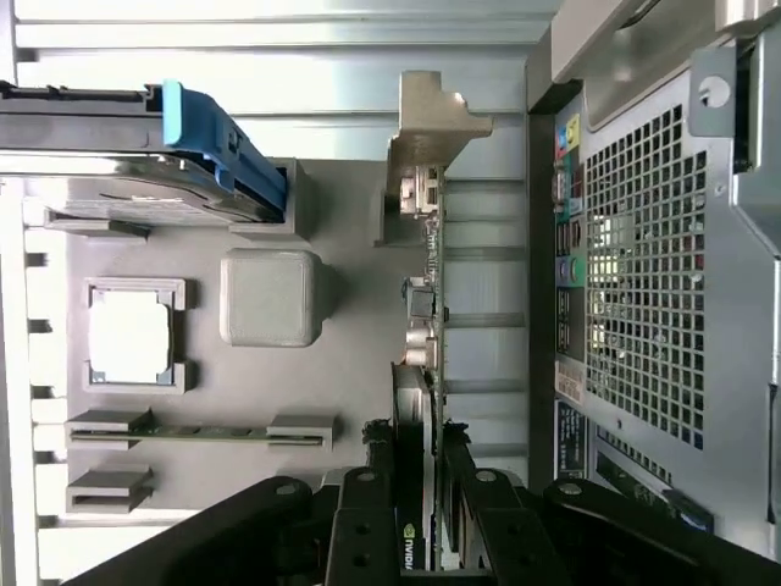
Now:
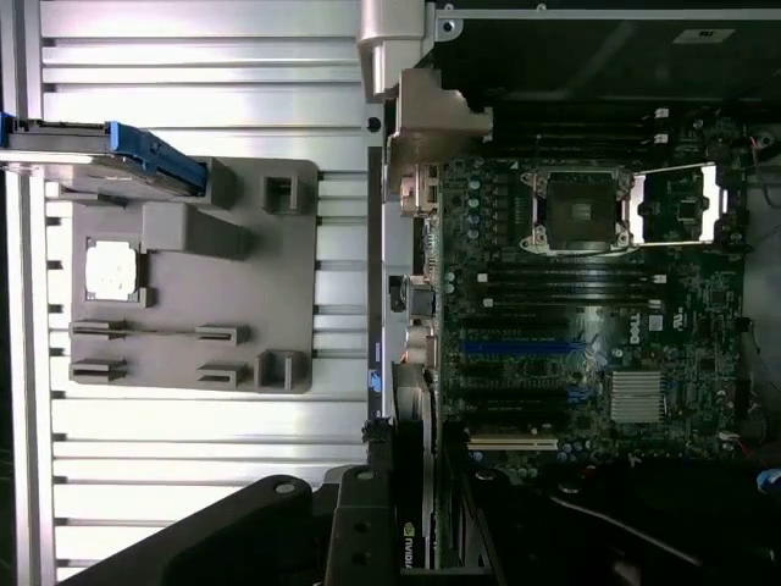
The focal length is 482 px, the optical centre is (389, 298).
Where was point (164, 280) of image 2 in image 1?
[210, 348]
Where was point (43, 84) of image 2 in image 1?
[16, 49]
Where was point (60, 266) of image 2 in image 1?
[48, 328]
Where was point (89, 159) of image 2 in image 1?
[112, 165]
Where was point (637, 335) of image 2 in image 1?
out of view
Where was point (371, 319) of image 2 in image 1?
[534, 406]
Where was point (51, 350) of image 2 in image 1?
[37, 455]
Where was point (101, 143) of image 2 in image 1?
[141, 131]
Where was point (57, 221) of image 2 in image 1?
[43, 259]
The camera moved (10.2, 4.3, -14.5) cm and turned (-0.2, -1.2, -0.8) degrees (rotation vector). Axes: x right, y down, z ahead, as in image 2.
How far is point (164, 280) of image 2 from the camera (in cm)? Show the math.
Match in image 1: (210, 348)
Lens distortion: small
Corrected for the turn = (210, 348) rotated by (0.2, 1.2, 0.8) degrees = (221, 344)
Disparity in y = 344 - 280 = 64 px
Pixels from centre = 344 - 298 = 46 px
Depth = (focal length * move down - pixels from centre * move ahead) / disparity = (482 * 4.3 - 46 * (-14.5)) / 64 = (2072.6 - (-667)) / 64 = 2739.6 / 64 = 42.8 cm
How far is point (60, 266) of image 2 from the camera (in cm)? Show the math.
Match in image 1: (48, 328)
Lens distortion: small
Corrected for the turn = (48, 328) rotated by (0.2, 1.2, 0.8) degrees = (63, 321)
Disparity in y = 321 - 266 = 55 px
Pixels from centre = 321 - 298 = 23 px
Depth = (focal length * move down - pixels from centre * move ahead) / disparity = (482 * 4.3 - 23 * (-14.5)) / 55 = (2072.6 - (-333.5)) / 55 = 2406.1 / 55 = 43.7 cm
